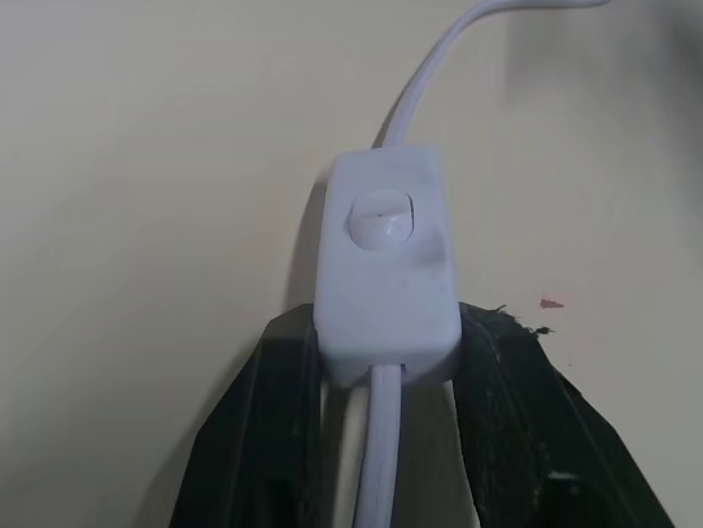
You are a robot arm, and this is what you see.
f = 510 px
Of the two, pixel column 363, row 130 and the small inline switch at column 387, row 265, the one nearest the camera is the small inline switch at column 387, row 265.
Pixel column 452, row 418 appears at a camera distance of 0.10 m.
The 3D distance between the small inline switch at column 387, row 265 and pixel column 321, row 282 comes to 0.01 m.
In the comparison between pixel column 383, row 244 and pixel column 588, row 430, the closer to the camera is pixel column 588, row 430.
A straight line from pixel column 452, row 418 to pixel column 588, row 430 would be 0.04 m long.
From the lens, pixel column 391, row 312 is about 0.08 m away.
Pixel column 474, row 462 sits 0.08 m from the camera.
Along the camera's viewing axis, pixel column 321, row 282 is 0.09 m out.
